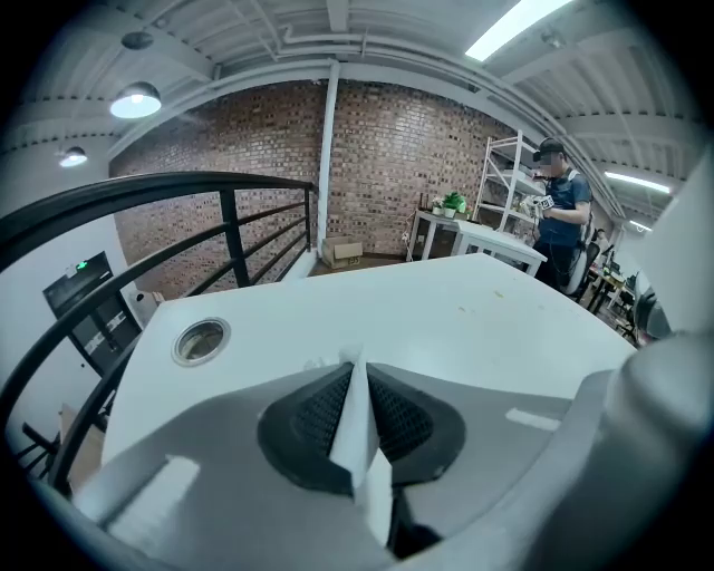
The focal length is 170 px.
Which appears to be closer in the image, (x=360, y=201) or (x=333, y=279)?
(x=333, y=279)

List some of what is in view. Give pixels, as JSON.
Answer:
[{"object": "folded white paper tissue", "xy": [355, 416]}]

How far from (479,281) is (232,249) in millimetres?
924

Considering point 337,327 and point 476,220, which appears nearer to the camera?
point 337,327

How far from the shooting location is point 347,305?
201 millimetres

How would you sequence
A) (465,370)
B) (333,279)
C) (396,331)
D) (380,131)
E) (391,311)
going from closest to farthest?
(465,370) → (396,331) → (391,311) → (333,279) → (380,131)

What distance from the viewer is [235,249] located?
69.7 centimetres

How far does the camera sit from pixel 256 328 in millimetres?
153

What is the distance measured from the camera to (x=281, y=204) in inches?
78.46

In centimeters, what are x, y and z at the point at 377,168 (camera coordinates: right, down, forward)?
(28.3, -137.8, 181.8)

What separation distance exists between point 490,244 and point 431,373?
1088mm

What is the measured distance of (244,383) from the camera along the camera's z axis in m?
0.10

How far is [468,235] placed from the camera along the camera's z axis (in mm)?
900

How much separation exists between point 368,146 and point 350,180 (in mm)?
465

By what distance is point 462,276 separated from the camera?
0.31 m

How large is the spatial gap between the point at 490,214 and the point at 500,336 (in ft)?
9.18

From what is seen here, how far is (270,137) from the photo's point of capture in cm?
156.2

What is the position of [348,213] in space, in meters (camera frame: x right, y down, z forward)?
(-0.076, -0.885, 2.091)
